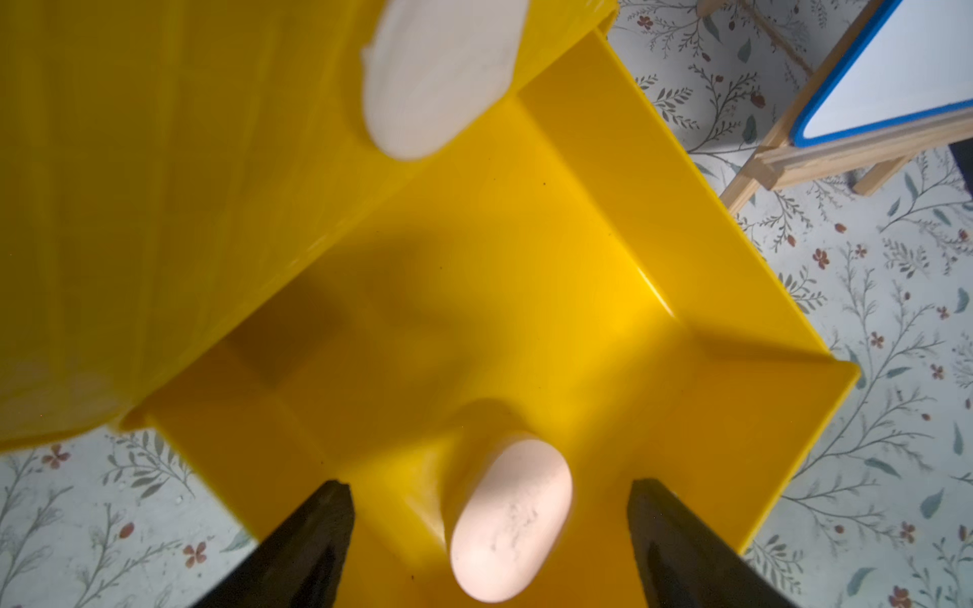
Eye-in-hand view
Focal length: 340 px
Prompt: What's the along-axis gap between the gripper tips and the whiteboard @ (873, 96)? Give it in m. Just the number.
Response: 0.161

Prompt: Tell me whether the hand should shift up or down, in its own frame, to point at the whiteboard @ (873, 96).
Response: up

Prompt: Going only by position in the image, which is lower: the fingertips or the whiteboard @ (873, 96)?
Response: the fingertips

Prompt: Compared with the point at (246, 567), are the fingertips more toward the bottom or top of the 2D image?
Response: top

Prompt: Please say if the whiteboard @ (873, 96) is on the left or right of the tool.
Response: right

